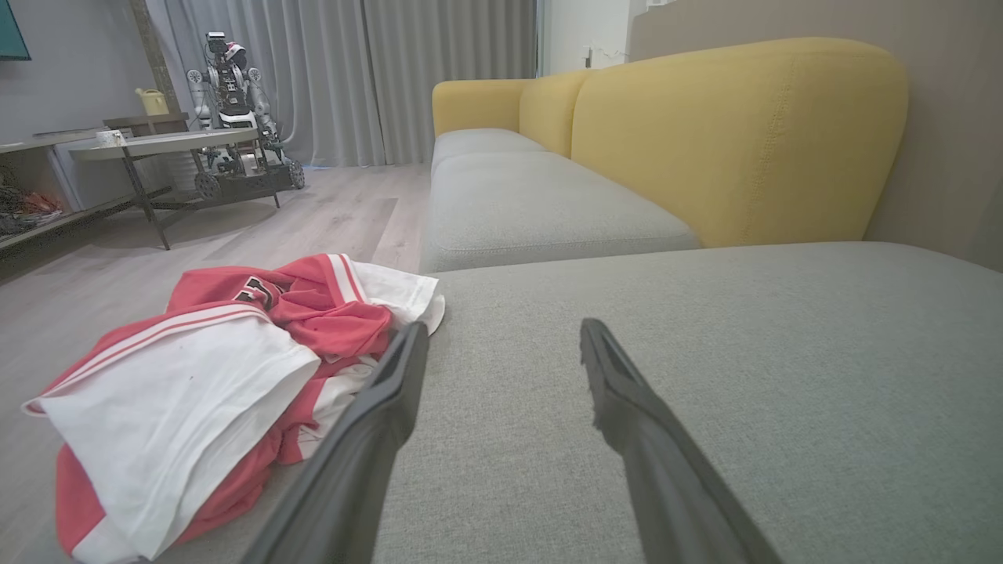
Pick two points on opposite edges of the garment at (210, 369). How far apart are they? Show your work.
Actual span ≈ 13.1 cm
Edges: (163, 314), (291, 462)
Span in the image = √((291 − 163)² + (462 − 314)²) = 196 px
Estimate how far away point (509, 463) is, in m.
0.245
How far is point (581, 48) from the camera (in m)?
2.261
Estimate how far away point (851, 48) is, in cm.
60.7
